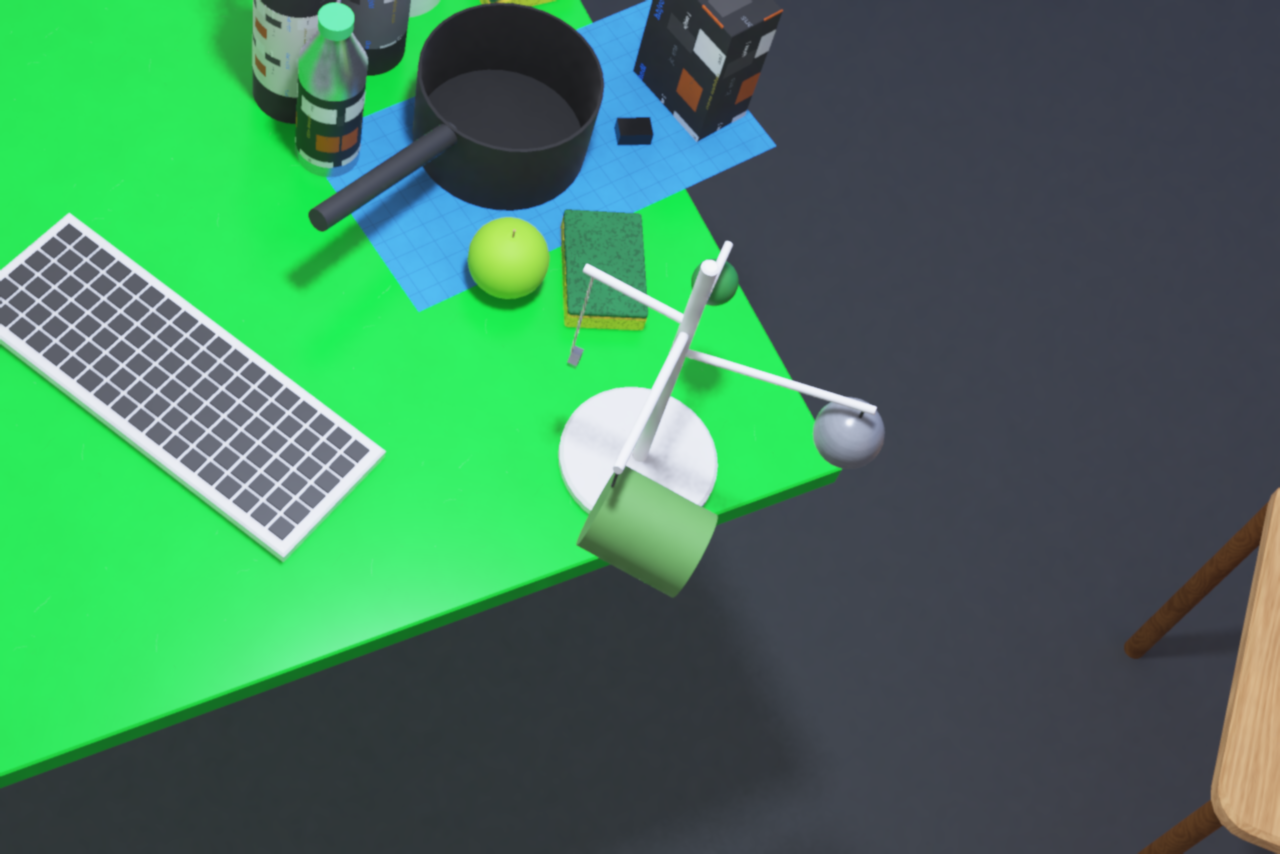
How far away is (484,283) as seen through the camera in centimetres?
173.1

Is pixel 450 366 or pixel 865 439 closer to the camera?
pixel 865 439

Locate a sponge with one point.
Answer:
(610, 254)

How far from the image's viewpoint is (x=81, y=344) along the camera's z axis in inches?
65.19

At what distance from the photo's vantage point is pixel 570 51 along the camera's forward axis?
6.007 ft

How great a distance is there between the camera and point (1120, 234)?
290.4 centimetres

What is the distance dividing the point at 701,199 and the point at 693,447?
44.86 inches

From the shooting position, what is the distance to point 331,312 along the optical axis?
1730mm

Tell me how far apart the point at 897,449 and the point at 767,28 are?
97.7 centimetres

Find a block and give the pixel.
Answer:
(633, 131)

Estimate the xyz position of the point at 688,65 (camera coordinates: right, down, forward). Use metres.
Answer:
(0.045, -0.339, 1.836)

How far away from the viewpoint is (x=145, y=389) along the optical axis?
164.3 cm

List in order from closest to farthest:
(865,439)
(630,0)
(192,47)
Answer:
(865,439) < (192,47) < (630,0)

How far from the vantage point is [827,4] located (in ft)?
9.91

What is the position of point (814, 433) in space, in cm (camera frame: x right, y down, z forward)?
(13.8, 0.5, 154.3)

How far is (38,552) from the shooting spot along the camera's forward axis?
157.5cm

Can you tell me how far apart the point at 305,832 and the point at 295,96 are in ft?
2.98

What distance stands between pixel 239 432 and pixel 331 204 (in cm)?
20.6

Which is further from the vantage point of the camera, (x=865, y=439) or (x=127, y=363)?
(x=127, y=363)
